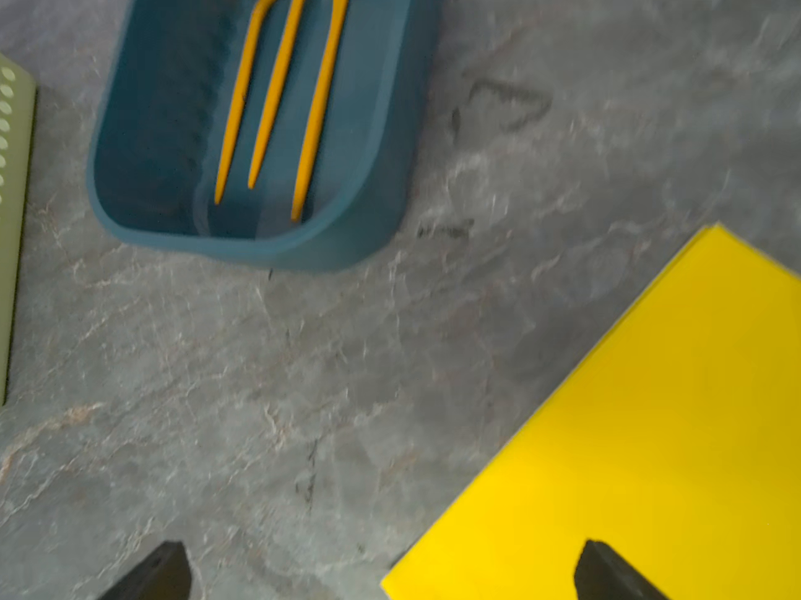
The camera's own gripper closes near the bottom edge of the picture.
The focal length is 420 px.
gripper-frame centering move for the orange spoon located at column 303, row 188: 0.041 m to the left, then 0.048 m up
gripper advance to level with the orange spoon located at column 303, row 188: 0.182 m
